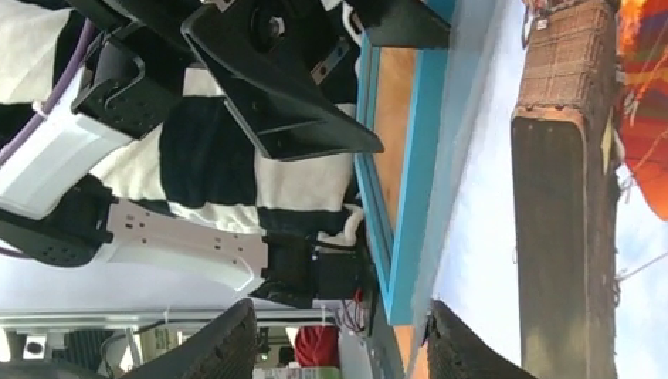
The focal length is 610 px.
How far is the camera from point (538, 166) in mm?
254

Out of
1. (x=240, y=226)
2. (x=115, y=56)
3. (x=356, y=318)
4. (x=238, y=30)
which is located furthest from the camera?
(x=240, y=226)

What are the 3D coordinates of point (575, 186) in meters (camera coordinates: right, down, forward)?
(0.088, -0.001, 0.219)

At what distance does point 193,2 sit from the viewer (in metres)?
0.409

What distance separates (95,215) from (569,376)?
55.3cm

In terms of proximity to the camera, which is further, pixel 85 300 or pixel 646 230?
pixel 85 300

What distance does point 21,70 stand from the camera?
0.815 meters

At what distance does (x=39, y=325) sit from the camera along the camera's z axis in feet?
3.709

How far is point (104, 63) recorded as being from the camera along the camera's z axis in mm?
460

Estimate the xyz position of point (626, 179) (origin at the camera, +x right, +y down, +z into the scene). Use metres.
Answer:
(0.091, -0.003, 0.186)

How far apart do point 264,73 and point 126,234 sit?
394 mm

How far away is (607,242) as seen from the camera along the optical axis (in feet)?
0.639

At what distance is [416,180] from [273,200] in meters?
0.416

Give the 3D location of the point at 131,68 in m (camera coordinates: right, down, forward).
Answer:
(-0.144, -0.085, 0.452)

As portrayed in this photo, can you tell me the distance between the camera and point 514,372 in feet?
0.316

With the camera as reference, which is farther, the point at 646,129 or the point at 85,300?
the point at 85,300

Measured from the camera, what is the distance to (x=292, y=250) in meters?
0.784

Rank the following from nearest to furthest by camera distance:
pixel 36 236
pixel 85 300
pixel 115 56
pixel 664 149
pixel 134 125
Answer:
pixel 664 149 → pixel 115 56 → pixel 134 125 → pixel 36 236 → pixel 85 300

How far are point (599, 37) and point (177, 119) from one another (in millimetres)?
666

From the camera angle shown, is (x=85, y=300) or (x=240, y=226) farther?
(x=85, y=300)

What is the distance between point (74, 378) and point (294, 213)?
1.848 ft

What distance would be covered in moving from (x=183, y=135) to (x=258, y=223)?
0.170 meters

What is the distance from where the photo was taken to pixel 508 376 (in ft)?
0.308
